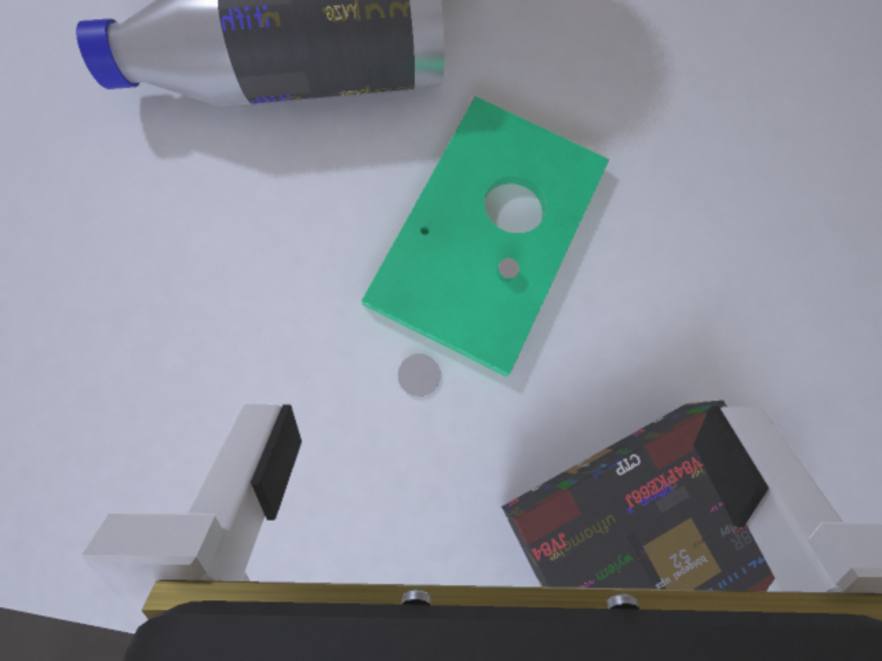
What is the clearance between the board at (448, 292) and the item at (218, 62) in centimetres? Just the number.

1.9

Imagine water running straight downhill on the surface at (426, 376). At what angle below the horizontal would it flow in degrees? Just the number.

0

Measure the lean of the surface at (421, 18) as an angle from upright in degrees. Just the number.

56

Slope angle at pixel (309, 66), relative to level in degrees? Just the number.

69

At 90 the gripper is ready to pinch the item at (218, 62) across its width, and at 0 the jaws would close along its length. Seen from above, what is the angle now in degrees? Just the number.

9

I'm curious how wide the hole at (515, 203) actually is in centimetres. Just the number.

3.4

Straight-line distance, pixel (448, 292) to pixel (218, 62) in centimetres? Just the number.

15.4

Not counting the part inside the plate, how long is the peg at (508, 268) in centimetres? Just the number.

0.7

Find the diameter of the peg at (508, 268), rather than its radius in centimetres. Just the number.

1.0

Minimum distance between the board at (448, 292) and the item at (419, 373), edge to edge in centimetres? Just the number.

0.9

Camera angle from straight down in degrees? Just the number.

12

